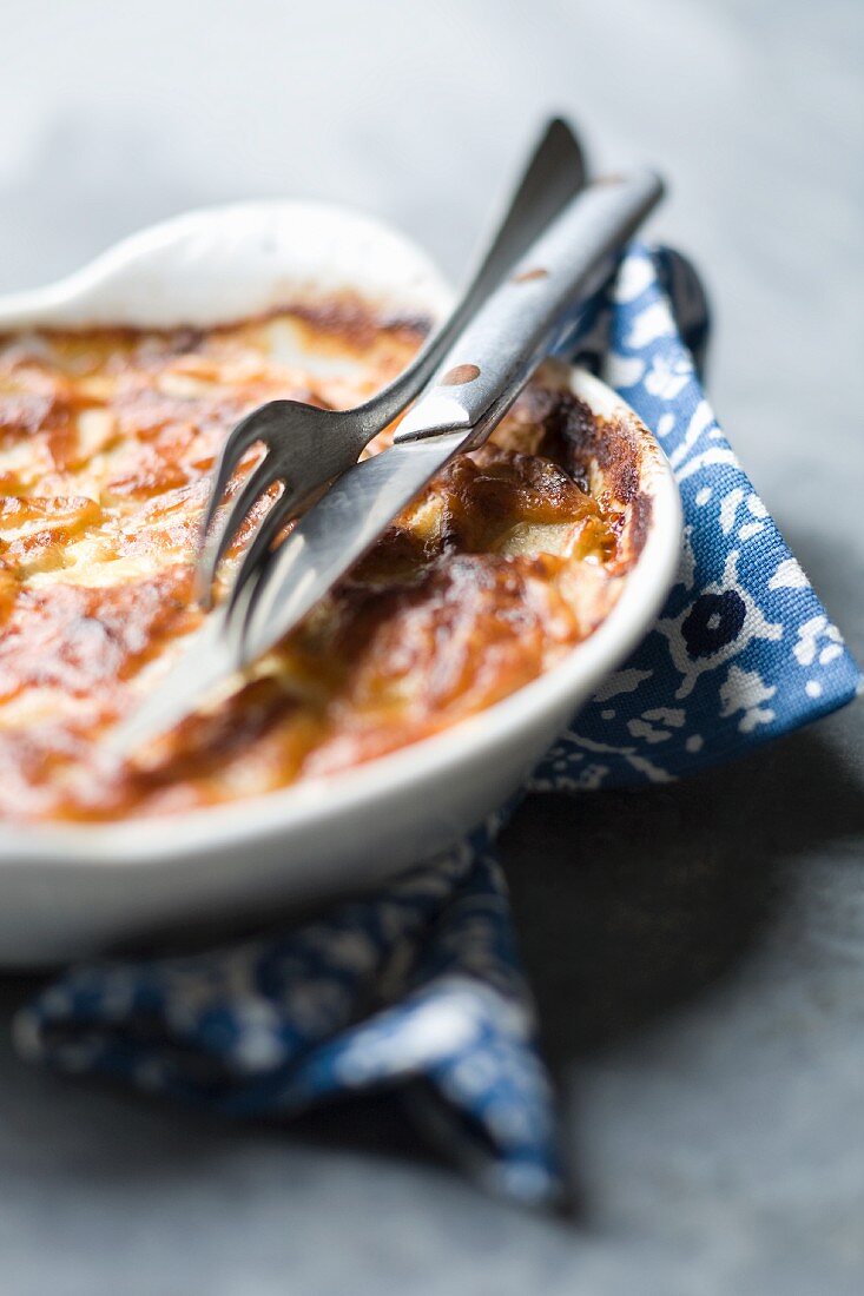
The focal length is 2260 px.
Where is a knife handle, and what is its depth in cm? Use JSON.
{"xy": [532, 310], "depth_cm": 56.4}
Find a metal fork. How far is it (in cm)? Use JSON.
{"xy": [351, 429], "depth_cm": 53.6}
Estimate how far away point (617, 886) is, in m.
0.505
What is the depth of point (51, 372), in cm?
61.3
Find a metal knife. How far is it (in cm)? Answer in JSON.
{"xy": [417, 441], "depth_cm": 53.1}
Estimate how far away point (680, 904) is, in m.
0.500
